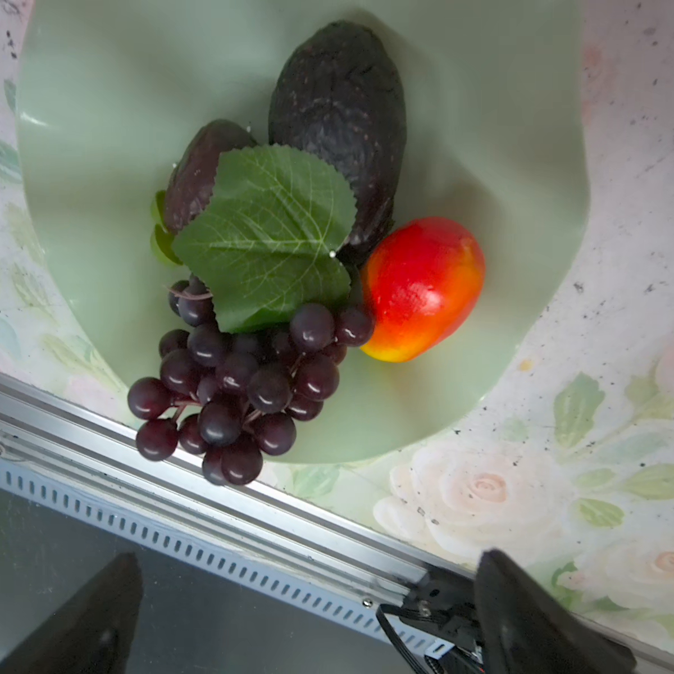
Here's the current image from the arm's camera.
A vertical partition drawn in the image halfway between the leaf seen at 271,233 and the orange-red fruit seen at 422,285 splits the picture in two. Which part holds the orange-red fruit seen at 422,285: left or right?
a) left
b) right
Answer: b
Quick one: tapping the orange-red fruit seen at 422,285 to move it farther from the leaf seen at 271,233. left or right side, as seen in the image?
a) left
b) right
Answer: a
